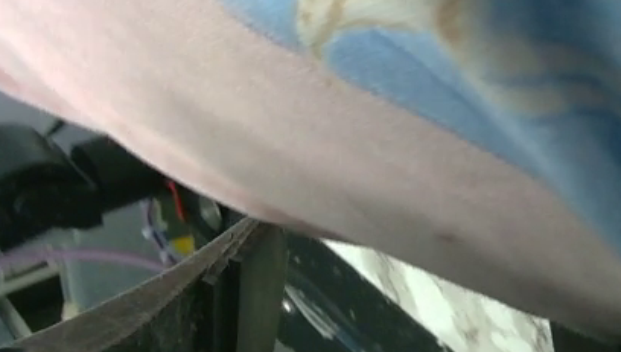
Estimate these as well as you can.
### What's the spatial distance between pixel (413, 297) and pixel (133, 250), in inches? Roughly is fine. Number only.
16

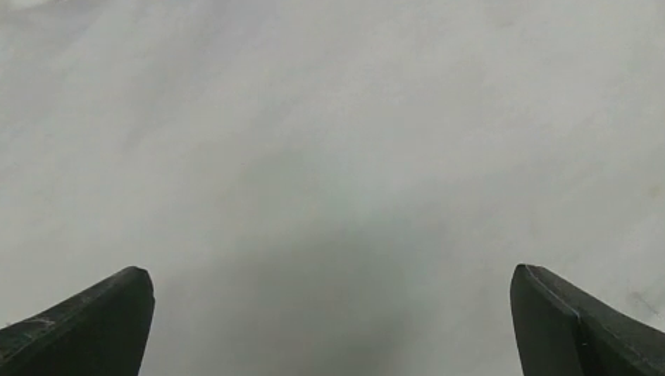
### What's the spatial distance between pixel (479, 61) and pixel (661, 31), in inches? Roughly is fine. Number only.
3

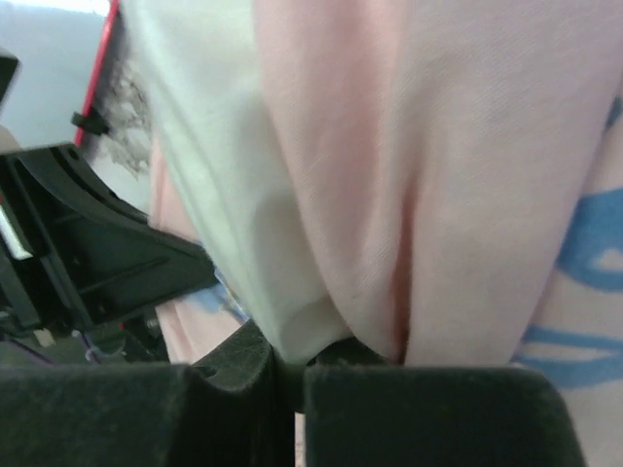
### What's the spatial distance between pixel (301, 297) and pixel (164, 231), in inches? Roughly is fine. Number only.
7

